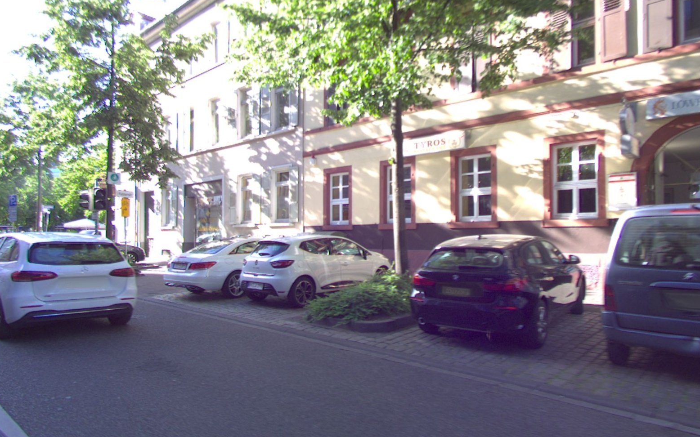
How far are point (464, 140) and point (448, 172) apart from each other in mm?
1011

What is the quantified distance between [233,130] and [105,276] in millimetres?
15912

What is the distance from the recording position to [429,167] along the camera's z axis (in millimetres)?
13825

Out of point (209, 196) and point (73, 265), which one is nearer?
point (73, 265)

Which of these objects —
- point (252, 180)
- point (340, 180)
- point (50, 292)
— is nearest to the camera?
point (50, 292)

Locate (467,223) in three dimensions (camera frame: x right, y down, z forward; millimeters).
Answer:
(3416, 142, 12970)

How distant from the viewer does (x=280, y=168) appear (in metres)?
19.0

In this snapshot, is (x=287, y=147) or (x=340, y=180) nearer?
(x=340, y=180)

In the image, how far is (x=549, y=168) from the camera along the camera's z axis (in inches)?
453

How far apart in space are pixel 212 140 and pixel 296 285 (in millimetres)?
15972

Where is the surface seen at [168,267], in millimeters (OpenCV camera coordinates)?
(-4321, 1143, 10734)

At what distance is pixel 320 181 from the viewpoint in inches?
679

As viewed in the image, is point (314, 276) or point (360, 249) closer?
point (314, 276)

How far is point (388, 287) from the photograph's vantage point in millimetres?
7794

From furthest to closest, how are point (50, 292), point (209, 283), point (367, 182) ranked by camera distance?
point (367, 182)
point (209, 283)
point (50, 292)

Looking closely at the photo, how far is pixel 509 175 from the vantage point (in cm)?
1219

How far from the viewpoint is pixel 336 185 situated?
17419mm

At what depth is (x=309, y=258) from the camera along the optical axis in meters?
9.34

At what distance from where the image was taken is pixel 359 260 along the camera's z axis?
34.3ft

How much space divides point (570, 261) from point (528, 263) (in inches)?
74.0

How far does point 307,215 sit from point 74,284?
39.3 feet

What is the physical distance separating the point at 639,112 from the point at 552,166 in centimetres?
219

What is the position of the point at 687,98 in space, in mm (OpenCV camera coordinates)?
(7172, -2486, 9468)
